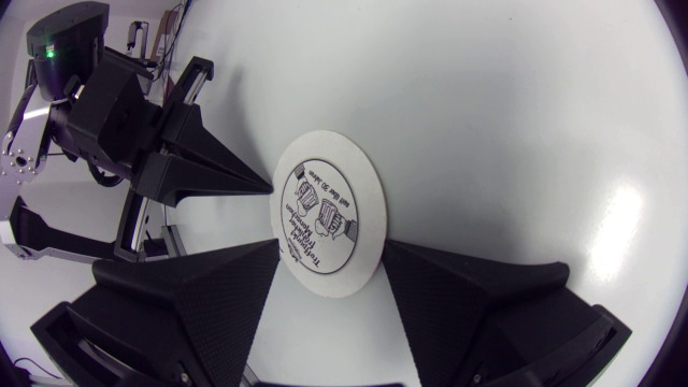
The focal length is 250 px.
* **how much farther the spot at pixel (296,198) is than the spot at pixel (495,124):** 8 centimeters
